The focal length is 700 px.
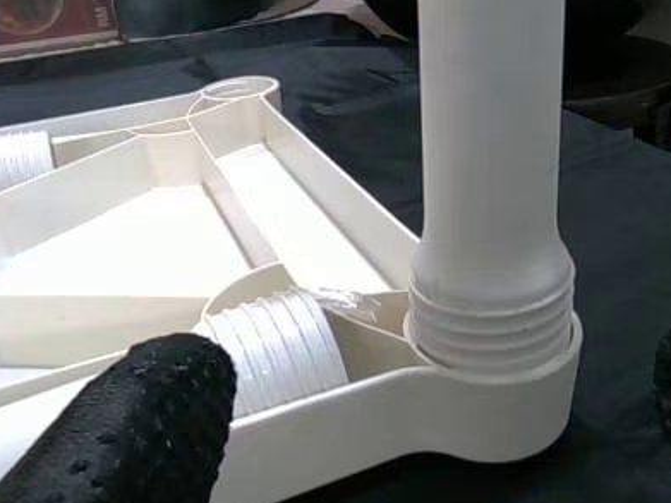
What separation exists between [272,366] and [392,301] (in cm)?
4.3

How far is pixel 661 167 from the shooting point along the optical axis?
1.227 ft

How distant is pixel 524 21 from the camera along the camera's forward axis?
0.156 m

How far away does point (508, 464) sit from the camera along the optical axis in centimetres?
19.4

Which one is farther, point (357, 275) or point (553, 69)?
point (357, 275)

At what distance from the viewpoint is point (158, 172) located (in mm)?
391

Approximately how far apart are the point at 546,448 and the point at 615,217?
0.537 ft

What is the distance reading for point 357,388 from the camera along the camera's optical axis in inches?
7.29

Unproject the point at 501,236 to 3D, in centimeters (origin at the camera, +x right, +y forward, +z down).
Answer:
(4.2, 17.6, -0.4)

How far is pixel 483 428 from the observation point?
190 mm

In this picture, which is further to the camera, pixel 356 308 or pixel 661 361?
pixel 356 308

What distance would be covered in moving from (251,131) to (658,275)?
0.821ft

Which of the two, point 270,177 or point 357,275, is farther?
point 270,177

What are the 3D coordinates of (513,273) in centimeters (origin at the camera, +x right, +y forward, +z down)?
(4.6, 17.9, 0.6)

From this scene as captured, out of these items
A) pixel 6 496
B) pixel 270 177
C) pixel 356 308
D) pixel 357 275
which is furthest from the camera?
pixel 270 177

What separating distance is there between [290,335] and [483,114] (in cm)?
8.0

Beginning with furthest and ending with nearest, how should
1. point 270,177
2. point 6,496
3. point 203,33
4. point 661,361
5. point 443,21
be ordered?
1. point 203,33
2. point 270,177
3. point 443,21
4. point 661,361
5. point 6,496

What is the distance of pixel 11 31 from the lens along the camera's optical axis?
792 mm

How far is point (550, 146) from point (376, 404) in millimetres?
81

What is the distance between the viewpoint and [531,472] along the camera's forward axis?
19.0 cm

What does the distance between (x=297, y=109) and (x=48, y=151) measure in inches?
7.32

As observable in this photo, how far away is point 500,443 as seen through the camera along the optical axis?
0.192 m

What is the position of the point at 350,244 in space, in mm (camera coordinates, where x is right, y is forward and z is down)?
(8, 307, -2)
